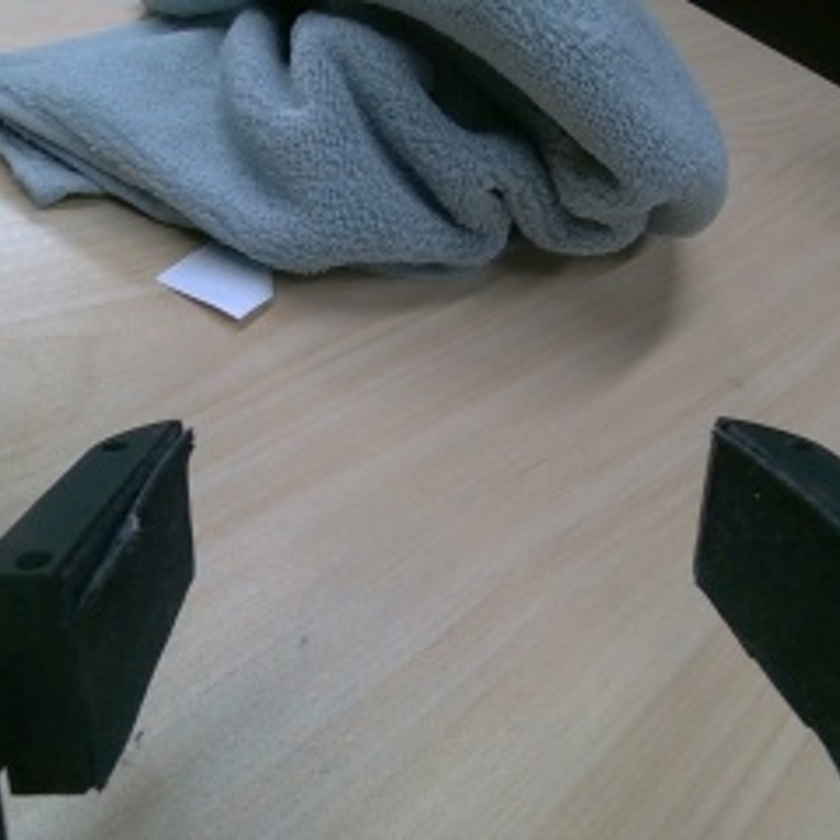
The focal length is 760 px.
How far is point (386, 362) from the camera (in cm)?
21.5
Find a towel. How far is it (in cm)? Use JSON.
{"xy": [365, 124], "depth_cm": 21.8}
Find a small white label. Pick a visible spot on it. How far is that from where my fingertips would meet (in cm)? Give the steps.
Where the fingertips would meet: pixel (436, 470), depth ~ 11.4 cm
Small white label: pixel (218, 281), depth ~ 21.8 cm
Ahead = object depth - fingertip depth = 21.8 - 11.4 = 10.4 cm
Right of the fingertips ~ -5.3 cm
Down from the fingertips ~ -4.7 cm
Total distance = sqrt(ahead**2 + right**2 + down**2) = sqrt(10.4**2 + (-5.3)**2 + (-4.7)**2) = 12.6 cm
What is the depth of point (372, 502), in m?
0.182
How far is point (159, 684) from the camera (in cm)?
14.2
